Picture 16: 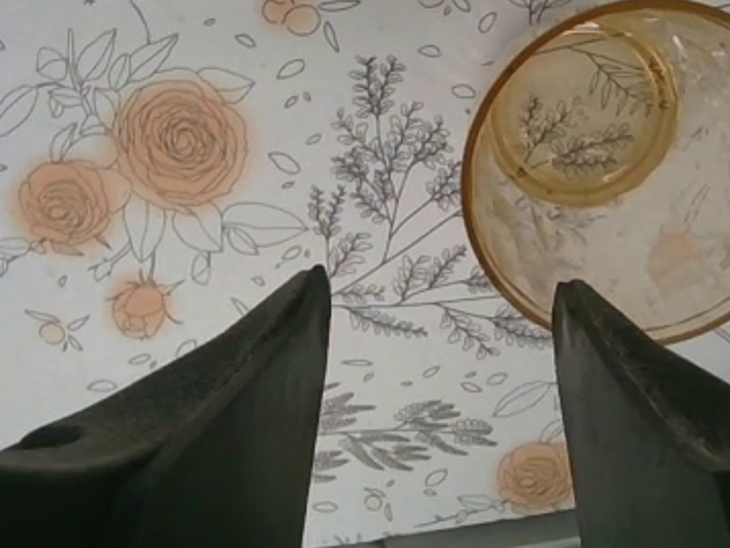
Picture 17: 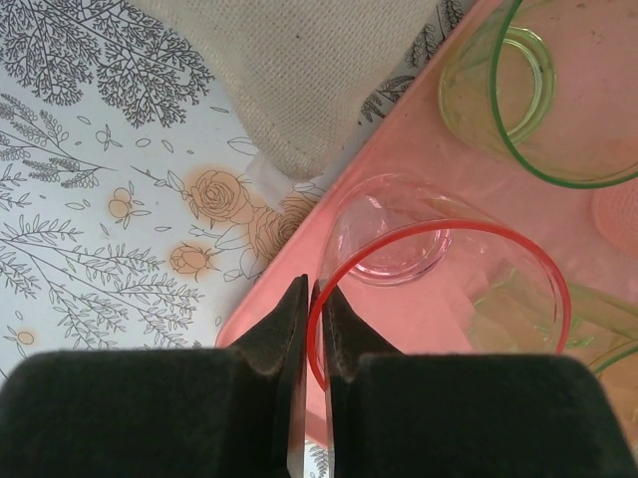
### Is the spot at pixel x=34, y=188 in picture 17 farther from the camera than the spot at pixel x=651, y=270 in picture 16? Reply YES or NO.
NO

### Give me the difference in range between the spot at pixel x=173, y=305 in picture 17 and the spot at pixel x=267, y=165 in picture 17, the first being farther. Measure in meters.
0.082

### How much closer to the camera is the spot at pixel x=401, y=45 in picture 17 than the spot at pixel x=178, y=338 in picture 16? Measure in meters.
0.147

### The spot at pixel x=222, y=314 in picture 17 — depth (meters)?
0.224

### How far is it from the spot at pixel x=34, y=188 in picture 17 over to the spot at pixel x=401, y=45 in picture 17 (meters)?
0.193

